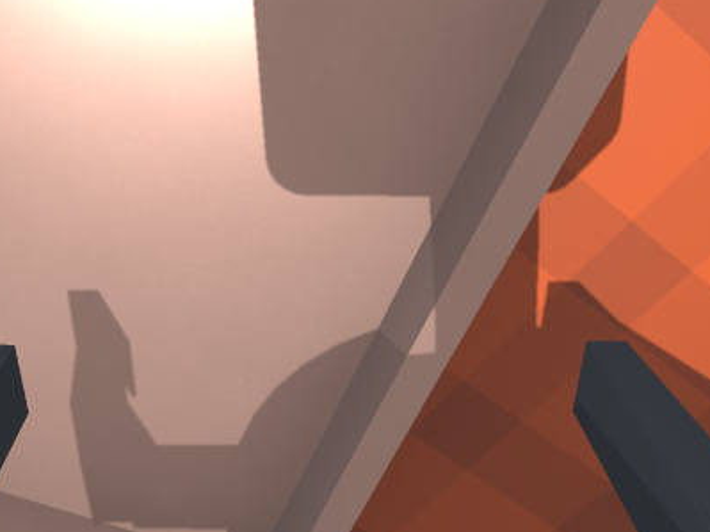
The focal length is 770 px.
* **fingertip-to-tray seen at column 136, row 185 displacement:** 2 centimetres left, 2 centimetres up, 3 centimetres forward
* **Camera frame vertical offset sign from the gripper axis for the spot at column 200, row 48:** up
* **the spot at column 200, row 48 forward separation from the jaw tips along the approach axis:** 3 centimetres
